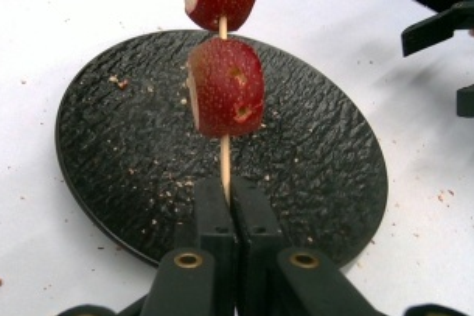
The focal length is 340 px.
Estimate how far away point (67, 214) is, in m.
0.19
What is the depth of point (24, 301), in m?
0.16
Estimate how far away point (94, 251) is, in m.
0.18
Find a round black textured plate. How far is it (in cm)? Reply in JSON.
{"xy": [135, 154], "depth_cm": 20.4}
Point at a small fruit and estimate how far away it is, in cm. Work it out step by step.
Pixel: (224, 69)
Endpoints: (225, 39), (225, 134)
Size in pixels = 134 - 39 = 95 px
Actual size ≈ 2.7 cm
Distance from the camera = focal length * actual size / size in pixels = 340 * 2.7 / 95 = 9.7 cm
